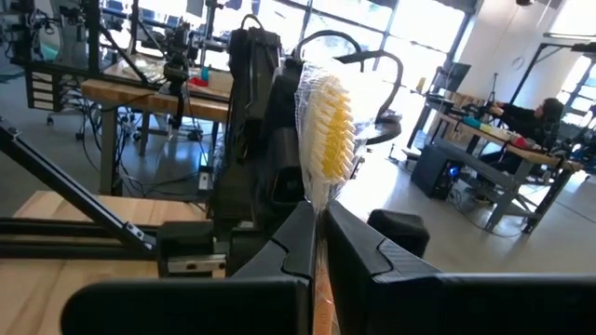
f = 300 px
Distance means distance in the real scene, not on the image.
(1) How far is pixel (202, 171) away from pixel (139, 37)? Reply in plain English.
Solution: My estimate is 1.15m.
(2) Checking: how far is pixel (83, 160) from my camera right now? Reply in plain English.
Solution: 2.25m or so.
(3) Which is further off, pixel (139, 37) or pixel (191, 91)? Reply in plain English.
Solution: That would be pixel (139, 37).
(4) Pixel (202, 171) — depth? Reply in plain English.
Solution: 2.44m from the camera.
(5) What's the range from the camera to pixel (60, 28)? Reply in plain English.
Solution: 1.51m, roughly.
(6) How far is pixel (476, 89) from where the picture was taken? Reply in plain English.
Solution: About 4.32m from the camera.
